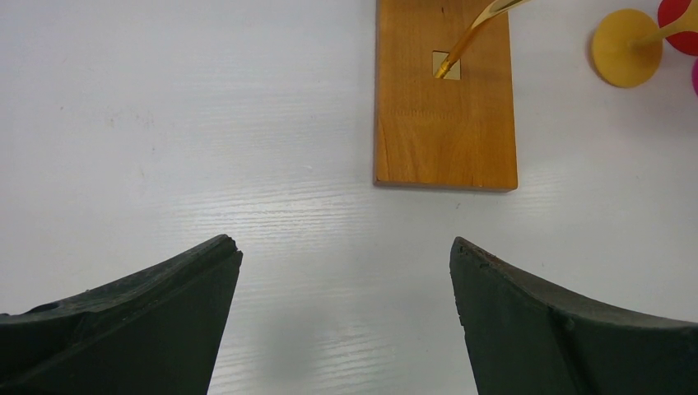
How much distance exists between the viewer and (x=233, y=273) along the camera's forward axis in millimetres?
143

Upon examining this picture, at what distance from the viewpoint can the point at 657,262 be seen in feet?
1.06

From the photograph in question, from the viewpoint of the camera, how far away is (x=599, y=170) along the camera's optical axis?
0.33m

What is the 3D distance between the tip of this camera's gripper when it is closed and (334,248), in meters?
0.14

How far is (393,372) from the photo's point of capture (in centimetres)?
27.7

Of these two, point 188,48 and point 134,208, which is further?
point 188,48

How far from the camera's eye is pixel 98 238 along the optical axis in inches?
10.51

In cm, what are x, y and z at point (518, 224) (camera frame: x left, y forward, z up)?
(-14.5, 31.2, -2.0)

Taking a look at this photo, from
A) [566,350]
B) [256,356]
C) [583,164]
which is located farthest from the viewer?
[583,164]

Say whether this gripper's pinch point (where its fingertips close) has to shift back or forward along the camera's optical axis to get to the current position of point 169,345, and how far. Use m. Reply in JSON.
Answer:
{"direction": "back", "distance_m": 0.054}

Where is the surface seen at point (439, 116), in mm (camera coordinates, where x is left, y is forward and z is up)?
(-72, 297, 71)

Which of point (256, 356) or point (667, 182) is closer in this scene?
point (256, 356)

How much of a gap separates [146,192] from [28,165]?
0.293 ft

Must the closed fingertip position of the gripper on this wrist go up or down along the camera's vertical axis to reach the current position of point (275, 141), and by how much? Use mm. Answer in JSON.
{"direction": "up", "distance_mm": 67}

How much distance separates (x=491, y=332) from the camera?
10.2 cm

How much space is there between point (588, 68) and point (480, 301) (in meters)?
0.35

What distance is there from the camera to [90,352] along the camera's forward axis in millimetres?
68

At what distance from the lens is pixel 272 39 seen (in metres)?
0.31

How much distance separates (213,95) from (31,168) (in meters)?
0.15

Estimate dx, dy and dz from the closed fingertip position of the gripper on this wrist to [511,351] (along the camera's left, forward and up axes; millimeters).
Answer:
(-44, -61, -21)

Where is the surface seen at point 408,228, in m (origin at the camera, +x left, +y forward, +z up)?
(-0.046, 0.299, -0.022)

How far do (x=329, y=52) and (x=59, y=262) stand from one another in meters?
0.27

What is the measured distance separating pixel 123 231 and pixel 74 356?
241 mm

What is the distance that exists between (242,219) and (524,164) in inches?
9.88

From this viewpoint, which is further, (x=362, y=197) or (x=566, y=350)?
(x=362, y=197)

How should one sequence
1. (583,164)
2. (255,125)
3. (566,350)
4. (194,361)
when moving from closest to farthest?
(566,350) → (194,361) → (255,125) → (583,164)

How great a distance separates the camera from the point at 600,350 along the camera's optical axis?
0.184 feet
